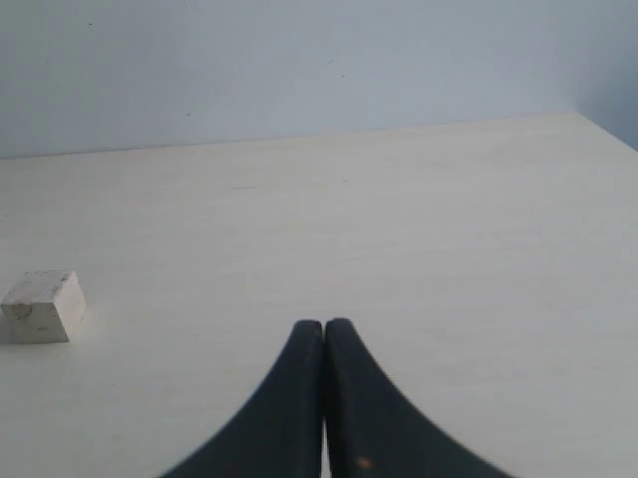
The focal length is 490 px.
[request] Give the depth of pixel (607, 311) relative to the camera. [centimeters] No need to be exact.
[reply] 38
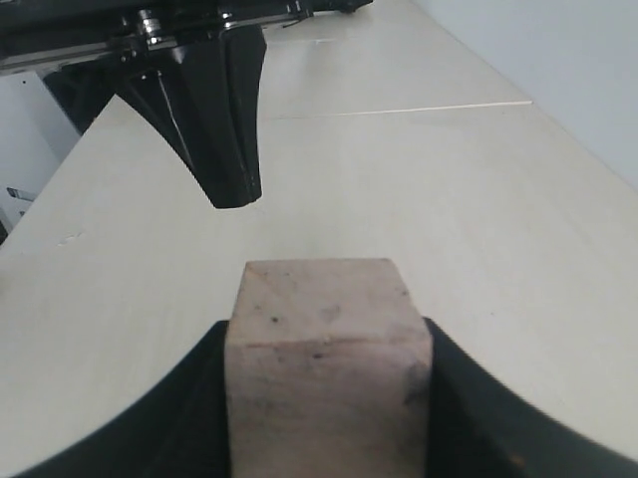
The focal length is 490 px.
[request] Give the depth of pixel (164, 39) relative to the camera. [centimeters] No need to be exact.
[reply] 19
